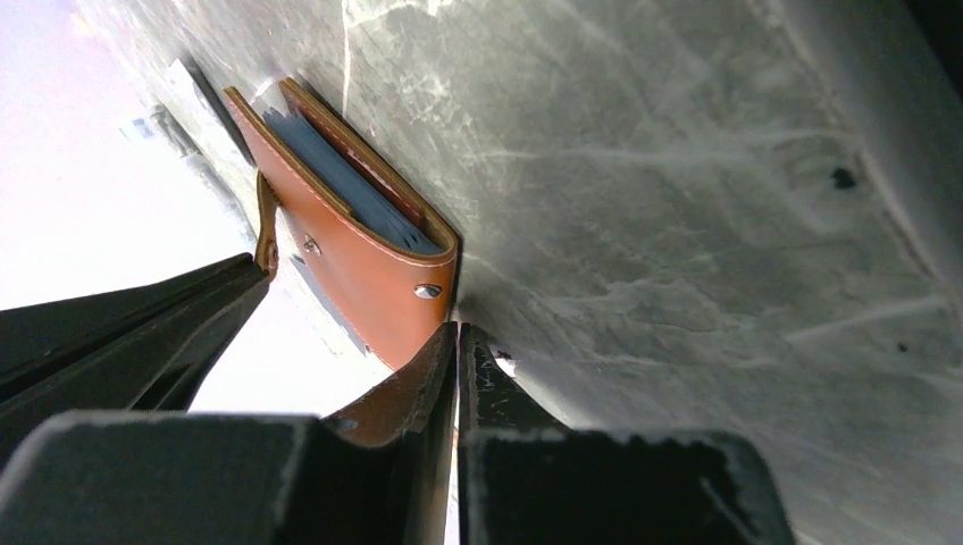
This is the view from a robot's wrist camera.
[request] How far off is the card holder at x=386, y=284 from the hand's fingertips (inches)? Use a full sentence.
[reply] The card holder lies roughly 1.2 in from the fingertips.
